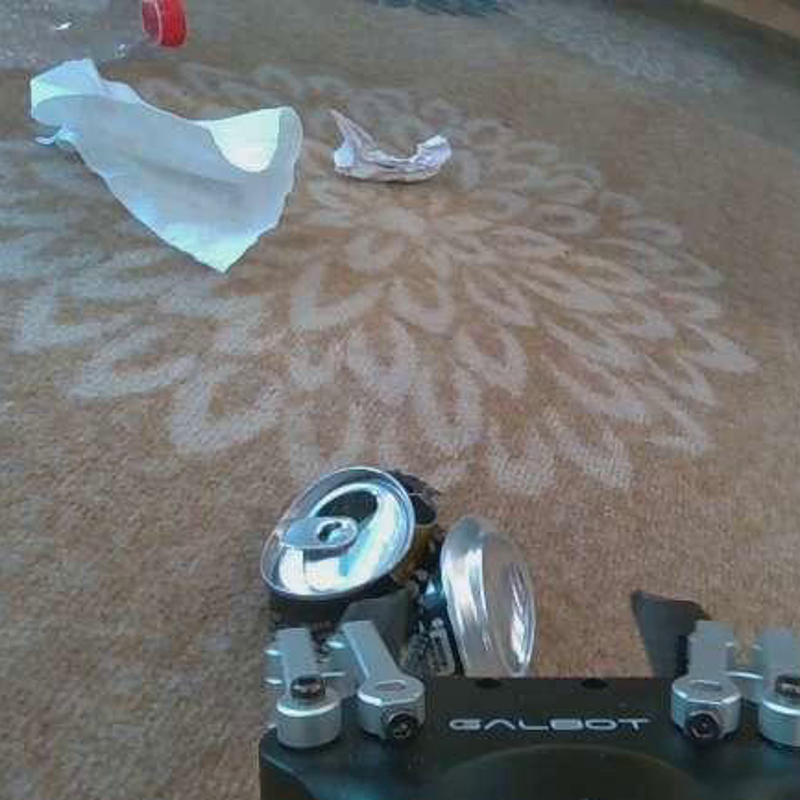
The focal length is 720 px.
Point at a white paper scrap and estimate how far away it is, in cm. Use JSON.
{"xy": [207, 183], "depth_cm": 37.6}
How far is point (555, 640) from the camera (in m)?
0.271
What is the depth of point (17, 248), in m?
0.337
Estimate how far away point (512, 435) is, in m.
0.344
